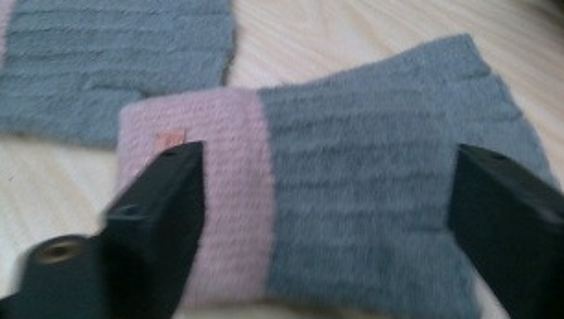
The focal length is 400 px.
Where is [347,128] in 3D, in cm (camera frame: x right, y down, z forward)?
(2.4, -1.2, 14.6)

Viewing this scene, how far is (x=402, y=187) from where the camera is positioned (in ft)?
0.460

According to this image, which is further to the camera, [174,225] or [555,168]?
[555,168]

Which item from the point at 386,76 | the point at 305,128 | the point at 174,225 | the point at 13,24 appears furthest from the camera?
the point at 13,24

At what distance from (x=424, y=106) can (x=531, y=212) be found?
0.311ft

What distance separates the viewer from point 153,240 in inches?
2.66

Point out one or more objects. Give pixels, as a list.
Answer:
- pink cuff [212,185]

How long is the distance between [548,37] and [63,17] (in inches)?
9.31

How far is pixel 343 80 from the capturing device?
0.165 metres

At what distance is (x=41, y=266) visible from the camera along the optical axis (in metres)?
0.062

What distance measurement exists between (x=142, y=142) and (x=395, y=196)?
0.300 ft

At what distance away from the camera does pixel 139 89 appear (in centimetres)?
17.7

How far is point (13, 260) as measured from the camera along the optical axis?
0.144 meters

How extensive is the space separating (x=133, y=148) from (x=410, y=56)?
0.122 metres

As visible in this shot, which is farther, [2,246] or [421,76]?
[421,76]

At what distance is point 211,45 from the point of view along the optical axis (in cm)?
18.5

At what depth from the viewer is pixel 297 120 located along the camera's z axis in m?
0.147

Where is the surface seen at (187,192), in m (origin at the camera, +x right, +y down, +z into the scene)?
(-0.020, 0.007, 0.084)
